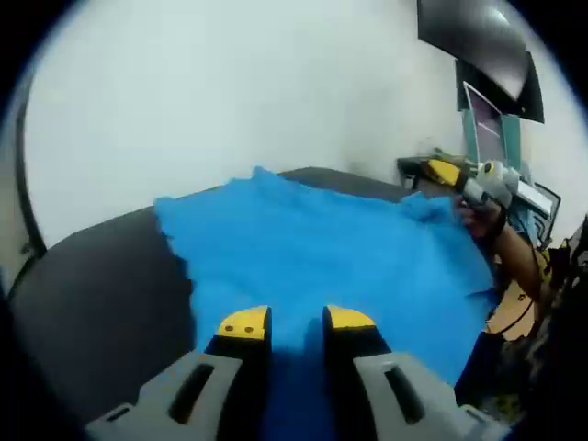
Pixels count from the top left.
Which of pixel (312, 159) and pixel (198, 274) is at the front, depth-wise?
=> pixel (198, 274)
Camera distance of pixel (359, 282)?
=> ~189 mm
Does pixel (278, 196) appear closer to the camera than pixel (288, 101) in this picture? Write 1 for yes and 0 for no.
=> 1
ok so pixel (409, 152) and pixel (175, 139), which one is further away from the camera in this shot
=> pixel (409, 152)
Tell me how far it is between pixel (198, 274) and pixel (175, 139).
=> ~479 mm
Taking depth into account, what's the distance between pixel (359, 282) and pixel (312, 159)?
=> ~675 mm
